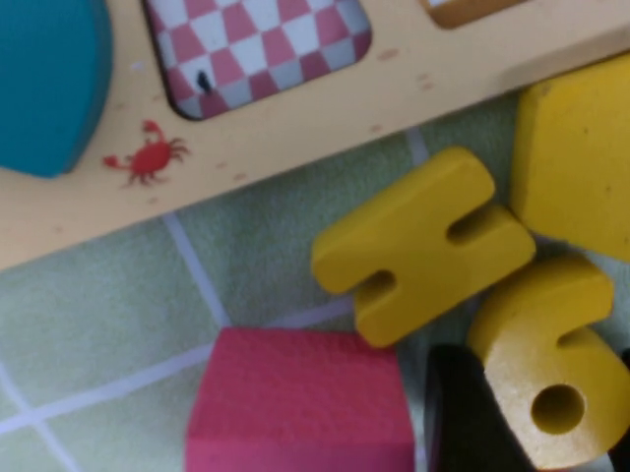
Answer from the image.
Relative to the camera, the pink block seen at 300,401 sits at a depth of 97 millimeters.
Relative to the camera, the yellow H-shaped block seen at 424,248 sits at a depth of 102 millimeters.
Relative to the camera, the surface at 514,345 sits at a depth of 106 millimeters.
Relative to the camera, the surface at 210,372 sits at a depth of 105 millimeters.
Relative to the camera, the surface at 166,286 sits at a depth of 125 millimeters.
Relative to the camera, the surface at 516,266 sits at a depth of 103 millimeters.
Along the camera's viewing axis, the surface at 438,320 is 122 millimeters out.
In camera coordinates, the surface at 92,128 has a depth of 104 millimeters.
